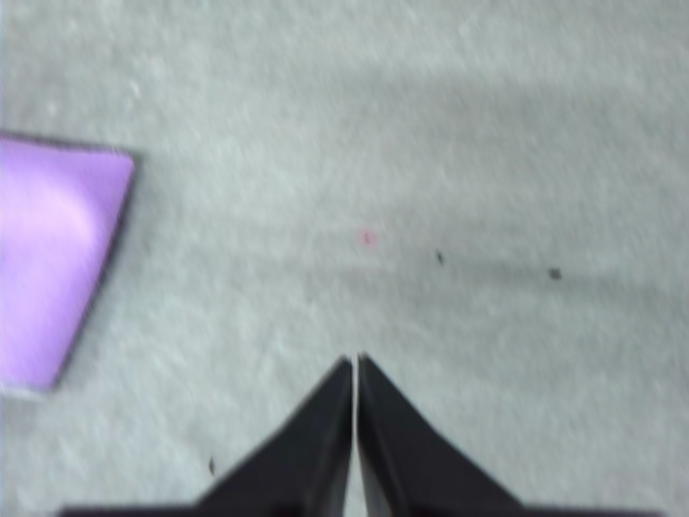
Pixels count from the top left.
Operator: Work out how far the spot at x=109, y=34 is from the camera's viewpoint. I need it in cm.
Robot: 28.6 centimeters
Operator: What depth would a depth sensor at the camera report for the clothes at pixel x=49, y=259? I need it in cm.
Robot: 25.1 centimeters
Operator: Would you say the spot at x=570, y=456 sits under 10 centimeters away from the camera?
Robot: no
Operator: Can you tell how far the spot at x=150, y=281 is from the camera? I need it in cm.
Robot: 25.5 centimeters
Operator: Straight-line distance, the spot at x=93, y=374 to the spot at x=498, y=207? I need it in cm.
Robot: 22.0 centimeters
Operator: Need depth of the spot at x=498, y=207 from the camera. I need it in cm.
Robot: 23.6 centimeters
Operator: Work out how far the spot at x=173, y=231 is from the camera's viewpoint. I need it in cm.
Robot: 25.8 centimeters
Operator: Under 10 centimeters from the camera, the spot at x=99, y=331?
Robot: no
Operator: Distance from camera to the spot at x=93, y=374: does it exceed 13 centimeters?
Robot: yes
